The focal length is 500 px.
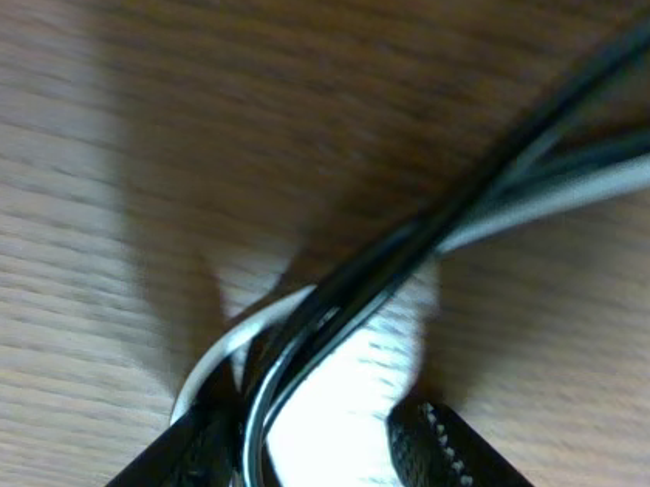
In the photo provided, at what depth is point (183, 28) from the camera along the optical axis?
0.063m

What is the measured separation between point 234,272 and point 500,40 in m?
0.050

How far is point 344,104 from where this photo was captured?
67mm

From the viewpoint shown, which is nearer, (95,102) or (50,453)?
(95,102)

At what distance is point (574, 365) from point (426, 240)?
0.126ft

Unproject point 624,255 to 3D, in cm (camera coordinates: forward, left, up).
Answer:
(7.8, -4.6, -0.2)

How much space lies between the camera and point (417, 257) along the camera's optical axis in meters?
0.076

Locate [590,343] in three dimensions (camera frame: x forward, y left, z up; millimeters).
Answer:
(86, -46, -17)

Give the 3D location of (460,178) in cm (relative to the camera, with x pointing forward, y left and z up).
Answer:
(7.2, -1.9, 0.9)

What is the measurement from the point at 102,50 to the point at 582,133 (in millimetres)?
64

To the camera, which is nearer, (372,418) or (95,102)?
(95,102)

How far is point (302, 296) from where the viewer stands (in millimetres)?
81

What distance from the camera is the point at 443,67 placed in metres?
0.065

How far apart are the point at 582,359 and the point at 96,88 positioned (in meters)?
0.088

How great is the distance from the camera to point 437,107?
6.7 cm

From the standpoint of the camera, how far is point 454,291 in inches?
3.17

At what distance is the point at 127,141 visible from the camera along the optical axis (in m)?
0.069

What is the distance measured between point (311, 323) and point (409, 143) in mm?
33

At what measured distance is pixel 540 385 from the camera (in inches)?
3.54

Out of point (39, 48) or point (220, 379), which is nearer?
point (39, 48)

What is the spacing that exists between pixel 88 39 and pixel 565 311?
0.265 ft
